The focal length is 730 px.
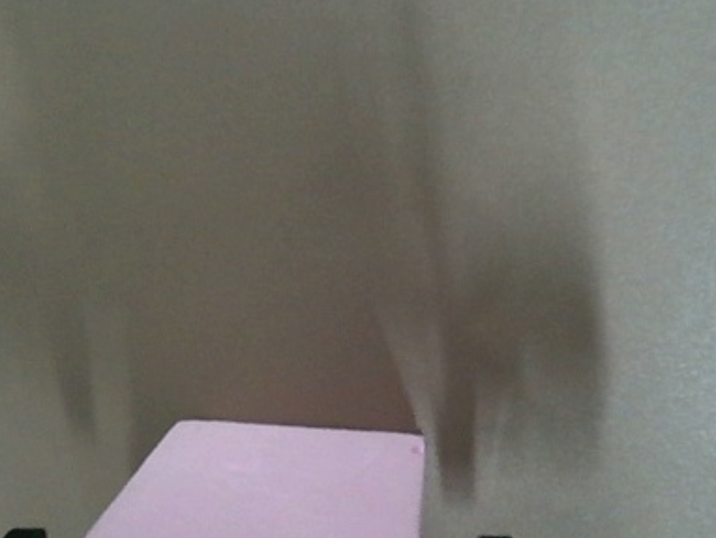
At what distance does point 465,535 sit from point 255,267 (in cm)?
8.0

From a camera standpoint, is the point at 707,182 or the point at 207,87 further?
the point at 207,87

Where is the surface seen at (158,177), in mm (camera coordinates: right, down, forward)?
(-48, -22, 171)

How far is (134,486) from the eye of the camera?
0.468 feet

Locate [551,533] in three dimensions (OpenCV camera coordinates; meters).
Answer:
(0.044, 0.060, 0.166)

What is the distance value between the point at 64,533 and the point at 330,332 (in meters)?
0.105

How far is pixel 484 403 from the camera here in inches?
6.43

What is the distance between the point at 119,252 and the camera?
17.8cm

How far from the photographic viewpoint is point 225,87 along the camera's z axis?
16.3cm

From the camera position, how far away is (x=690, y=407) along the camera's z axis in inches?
6.01

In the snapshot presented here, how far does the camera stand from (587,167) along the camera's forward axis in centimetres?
14.8

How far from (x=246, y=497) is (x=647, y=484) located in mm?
86

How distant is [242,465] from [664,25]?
0.120 metres

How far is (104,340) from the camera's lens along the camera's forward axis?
18.5 centimetres

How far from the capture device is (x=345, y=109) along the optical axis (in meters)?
0.158

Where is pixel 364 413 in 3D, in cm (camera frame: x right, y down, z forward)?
(0.1, 3.4, 17.1)

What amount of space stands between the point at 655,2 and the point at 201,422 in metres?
0.134

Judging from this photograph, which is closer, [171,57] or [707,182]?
[707,182]

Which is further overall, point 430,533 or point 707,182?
point 430,533

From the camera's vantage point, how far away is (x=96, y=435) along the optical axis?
19.1cm

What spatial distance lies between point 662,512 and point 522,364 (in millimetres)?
44
